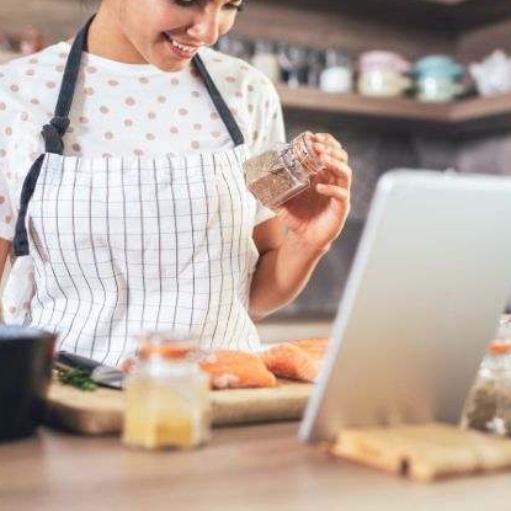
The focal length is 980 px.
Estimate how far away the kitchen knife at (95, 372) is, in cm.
99.8
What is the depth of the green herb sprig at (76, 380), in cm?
97.0
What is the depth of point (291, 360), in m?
1.066
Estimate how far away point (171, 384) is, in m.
0.755
